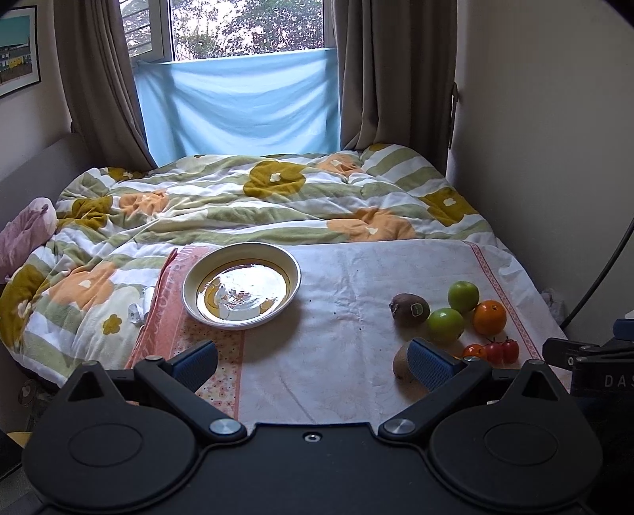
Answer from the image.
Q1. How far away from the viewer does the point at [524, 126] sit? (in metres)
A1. 0.824 m

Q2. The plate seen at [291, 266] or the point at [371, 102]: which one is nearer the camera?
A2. The plate seen at [291, 266]

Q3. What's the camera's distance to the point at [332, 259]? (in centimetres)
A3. 55.8 cm

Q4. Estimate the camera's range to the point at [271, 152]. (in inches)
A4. 63.9 in

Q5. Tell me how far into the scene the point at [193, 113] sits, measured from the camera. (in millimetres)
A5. 1426 mm

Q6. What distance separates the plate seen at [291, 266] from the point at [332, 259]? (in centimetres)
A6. 9.3 cm

